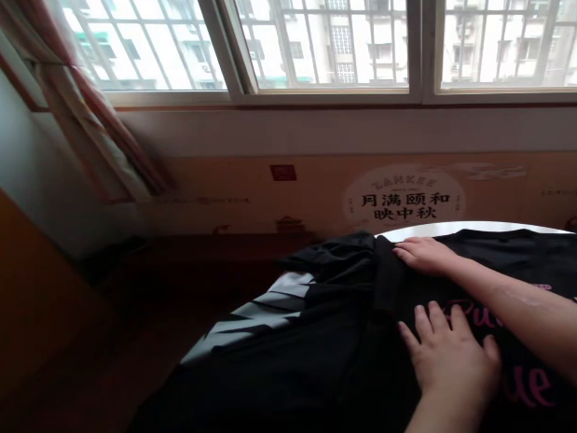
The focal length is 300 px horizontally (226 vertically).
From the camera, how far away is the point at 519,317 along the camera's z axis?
0.289 meters

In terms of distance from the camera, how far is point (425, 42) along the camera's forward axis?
93.3 cm

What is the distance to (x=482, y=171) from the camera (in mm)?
1128

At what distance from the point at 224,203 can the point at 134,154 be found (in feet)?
1.388

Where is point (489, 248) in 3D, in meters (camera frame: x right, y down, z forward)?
(0.384, 0.095, 0.513)

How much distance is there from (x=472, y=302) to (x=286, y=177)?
116.6cm

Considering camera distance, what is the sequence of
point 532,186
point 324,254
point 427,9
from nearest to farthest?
1. point 324,254
2. point 427,9
3. point 532,186

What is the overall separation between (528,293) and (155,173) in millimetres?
1582

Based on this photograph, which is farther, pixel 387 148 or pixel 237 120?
pixel 237 120

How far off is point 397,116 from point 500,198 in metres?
0.714

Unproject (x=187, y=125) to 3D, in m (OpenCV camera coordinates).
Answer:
(-0.388, -0.510, 1.452)

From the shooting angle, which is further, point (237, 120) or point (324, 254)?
point (237, 120)

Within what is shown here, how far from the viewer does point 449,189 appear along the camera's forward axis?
1219mm

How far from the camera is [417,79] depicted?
1.012 m

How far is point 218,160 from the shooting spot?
1506 mm

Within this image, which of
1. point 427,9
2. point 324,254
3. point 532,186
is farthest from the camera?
point 532,186

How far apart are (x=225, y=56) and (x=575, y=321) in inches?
55.51

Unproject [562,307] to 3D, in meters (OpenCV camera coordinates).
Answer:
(0.276, 0.136, 0.249)

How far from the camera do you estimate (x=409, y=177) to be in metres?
1.248

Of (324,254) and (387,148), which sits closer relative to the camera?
(324,254)

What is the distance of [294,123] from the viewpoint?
1298mm

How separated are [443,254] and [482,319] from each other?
0.439 feet

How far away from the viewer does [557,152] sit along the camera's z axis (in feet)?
3.182
